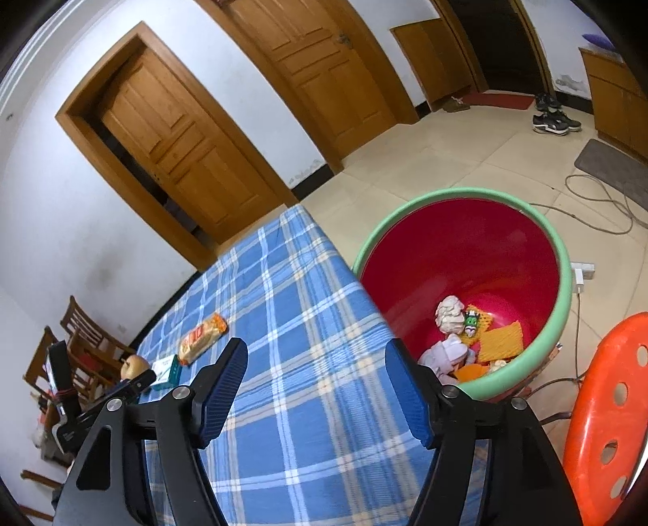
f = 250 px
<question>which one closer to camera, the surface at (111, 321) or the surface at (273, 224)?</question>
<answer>the surface at (273, 224)</answer>
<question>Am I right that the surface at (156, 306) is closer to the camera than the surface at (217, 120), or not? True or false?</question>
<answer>false</answer>
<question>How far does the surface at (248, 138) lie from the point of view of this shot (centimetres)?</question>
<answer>152 cm</answer>
